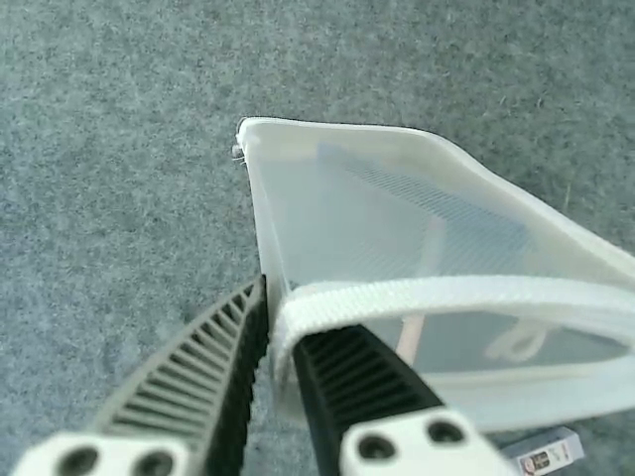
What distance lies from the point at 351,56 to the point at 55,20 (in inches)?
7.32

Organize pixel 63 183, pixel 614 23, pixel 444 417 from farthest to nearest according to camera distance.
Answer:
pixel 614 23 > pixel 63 183 > pixel 444 417

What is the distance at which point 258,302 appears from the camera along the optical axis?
0.127 meters

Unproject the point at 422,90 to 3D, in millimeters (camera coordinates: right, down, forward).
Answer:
(69, -96, 290)

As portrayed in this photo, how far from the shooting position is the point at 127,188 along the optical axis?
27.4 centimetres

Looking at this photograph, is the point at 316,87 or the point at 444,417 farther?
the point at 316,87

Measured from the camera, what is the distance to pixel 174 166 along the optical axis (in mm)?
276

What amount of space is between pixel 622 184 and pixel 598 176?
0.057ft

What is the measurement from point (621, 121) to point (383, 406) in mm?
304

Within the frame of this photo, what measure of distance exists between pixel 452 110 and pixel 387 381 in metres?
0.239

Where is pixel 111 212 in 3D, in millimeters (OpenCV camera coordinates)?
(-124, -16, 273)

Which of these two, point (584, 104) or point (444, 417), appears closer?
point (444, 417)

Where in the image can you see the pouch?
(397,239)

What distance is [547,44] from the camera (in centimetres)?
29.8

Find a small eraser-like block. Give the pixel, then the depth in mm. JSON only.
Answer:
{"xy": [545, 457], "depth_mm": 272}

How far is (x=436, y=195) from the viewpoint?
0.891 ft

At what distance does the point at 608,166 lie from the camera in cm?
29.5

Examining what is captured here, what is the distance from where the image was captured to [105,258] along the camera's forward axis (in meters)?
0.271

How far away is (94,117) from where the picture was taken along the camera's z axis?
275 millimetres
